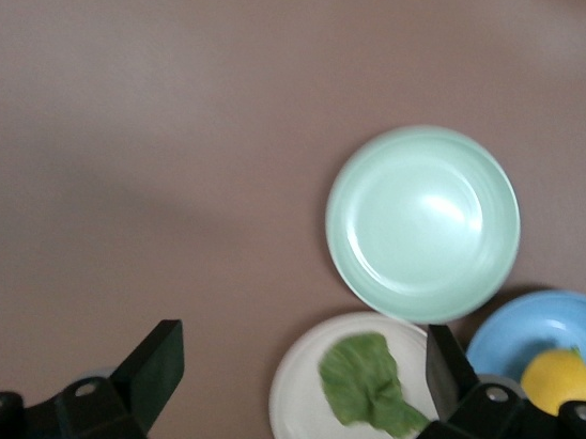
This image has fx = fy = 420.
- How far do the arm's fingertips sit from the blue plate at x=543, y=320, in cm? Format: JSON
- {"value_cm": 37.9}
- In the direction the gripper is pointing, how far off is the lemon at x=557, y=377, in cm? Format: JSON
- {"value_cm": 23.0}
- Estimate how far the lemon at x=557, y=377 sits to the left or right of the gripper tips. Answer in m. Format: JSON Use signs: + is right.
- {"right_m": 0.233}
